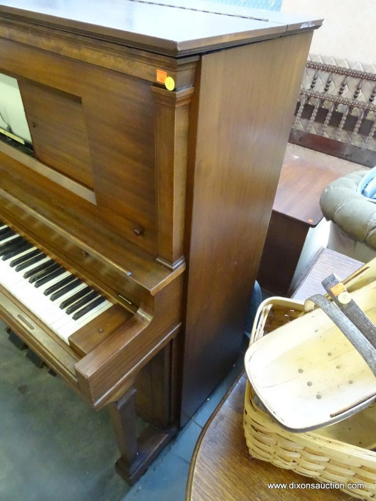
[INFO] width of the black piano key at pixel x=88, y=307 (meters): 0.013
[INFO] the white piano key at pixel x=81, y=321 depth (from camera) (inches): 36.8
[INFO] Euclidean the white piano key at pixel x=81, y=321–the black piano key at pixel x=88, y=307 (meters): 0.034
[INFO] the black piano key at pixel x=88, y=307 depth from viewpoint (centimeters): 95.7
